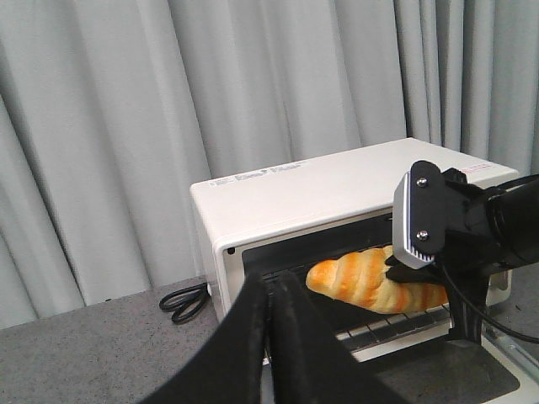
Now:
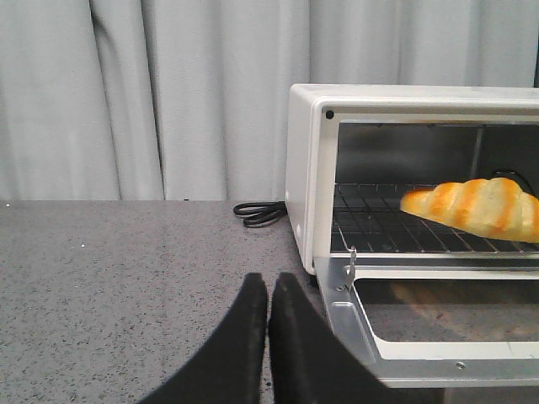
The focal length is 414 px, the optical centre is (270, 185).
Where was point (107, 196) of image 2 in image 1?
[22, 318]
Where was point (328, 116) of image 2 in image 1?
[229, 252]
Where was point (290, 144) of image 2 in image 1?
[200, 243]
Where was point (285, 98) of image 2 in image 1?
[187, 183]
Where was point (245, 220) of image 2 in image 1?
[173, 317]
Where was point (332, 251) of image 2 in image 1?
hidden
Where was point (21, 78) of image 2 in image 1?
out of view
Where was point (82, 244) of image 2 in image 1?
[9, 397]
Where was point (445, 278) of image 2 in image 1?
hidden
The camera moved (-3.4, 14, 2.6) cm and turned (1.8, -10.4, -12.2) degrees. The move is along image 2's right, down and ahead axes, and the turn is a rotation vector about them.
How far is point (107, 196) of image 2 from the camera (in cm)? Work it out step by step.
In image 1: (22, 318)
Lens distortion: small
With the camera's turn undone = (22, 318) rotated by (-1.8, 10.4, 12.2) degrees = (92, 276)
Parallax in y = 276 - 196 = 80 px
Pixels from centre = 276 - 185 = 91 px
Depth = (focal length * move down - pixels from centre * move ahead) / parallax = (414 * 14 - 91 * 2.6) / 80 = (5796 - 236.6) / 80 = 5559.4 / 80 = 69.5 cm
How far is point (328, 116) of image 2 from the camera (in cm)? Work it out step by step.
In image 1: (229, 252)
Lens distortion: small
With the camera's turn undone = (229, 252) rotated by (-1.8, 10.4, 12.2) degrees = (289, 263)
Parallax in y = 263 - 116 = 147 px
Pixels from centre = 263 - 185 = 78 px
Depth = (focal length * move down - pixels from centre * move ahead) / parallax = (414 * 14 - 78 * 2.6) / 147 = (5796 - 202.8) / 147 = 5593.2 / 147 = 38.0 cm
